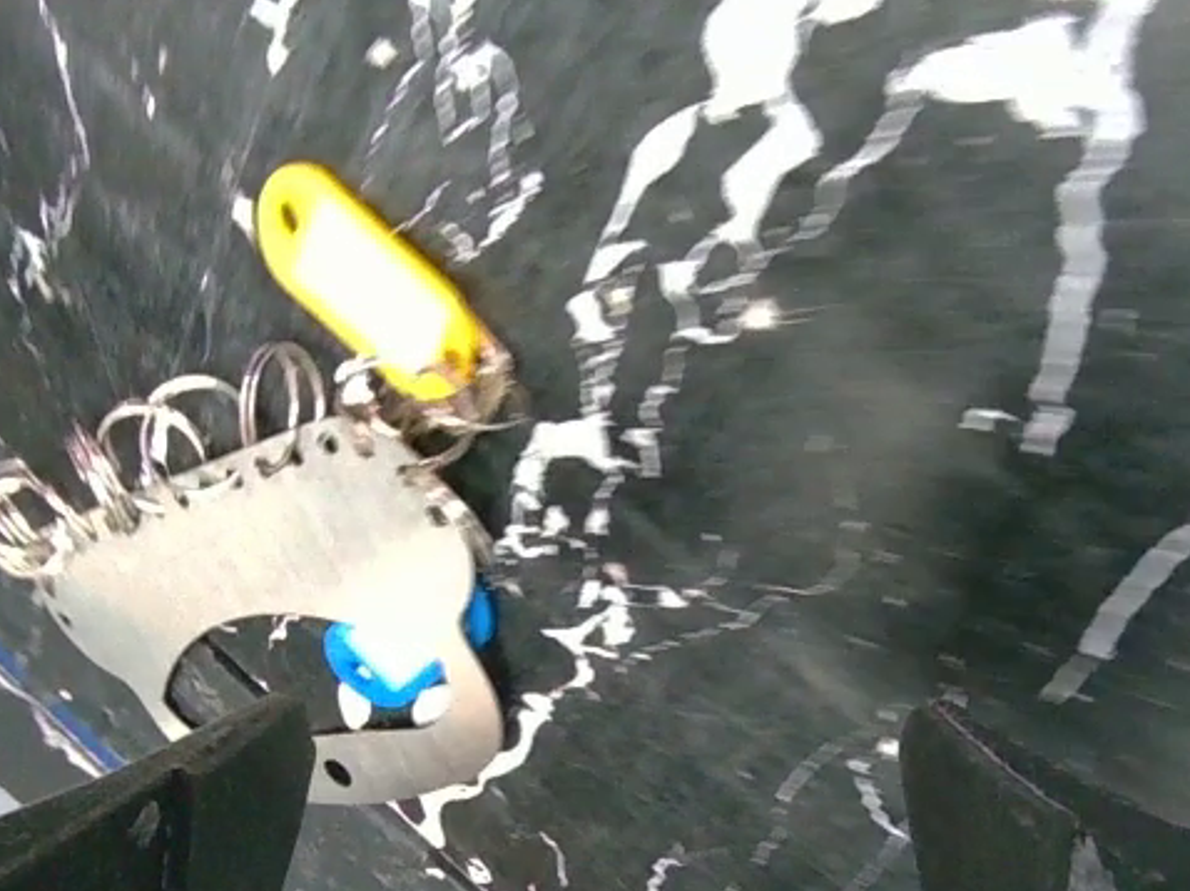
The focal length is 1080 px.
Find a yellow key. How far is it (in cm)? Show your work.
Pixel: (349, 270)
Opposite edges: (262, 189), (471, 381)
Size in the image = √((471 − 262)² + (381 − 189)²) = 284 px
Real size ≈ 4.9 cm
Distance from the camera = focal length × real size ÷ size in the image = 1080 × 4.9 ÷ 284 = 18.6 cm
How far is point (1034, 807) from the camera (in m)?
0.099
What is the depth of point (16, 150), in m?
0.209
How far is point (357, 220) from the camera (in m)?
0.177
